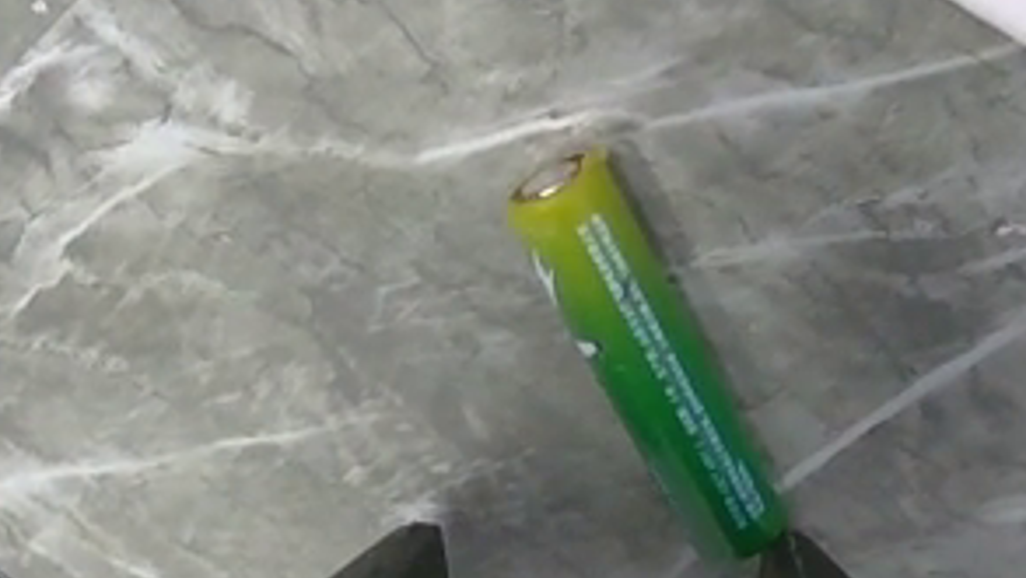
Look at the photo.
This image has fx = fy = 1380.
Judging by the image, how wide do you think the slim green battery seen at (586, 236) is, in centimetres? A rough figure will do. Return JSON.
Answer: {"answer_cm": 1}
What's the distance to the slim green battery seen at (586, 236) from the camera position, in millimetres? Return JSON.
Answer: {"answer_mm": 127}
